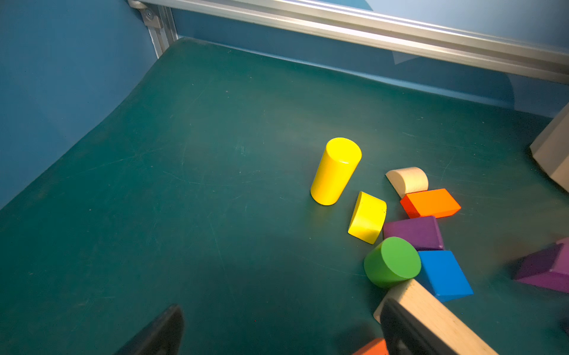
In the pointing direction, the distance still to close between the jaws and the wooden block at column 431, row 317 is 1.8 cm.
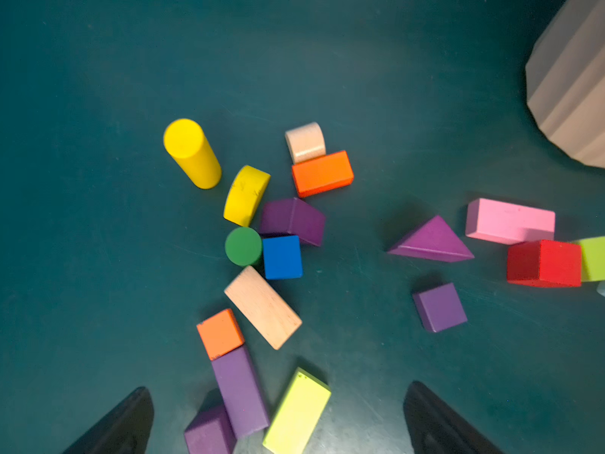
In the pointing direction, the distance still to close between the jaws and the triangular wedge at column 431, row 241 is 11.5 cm.
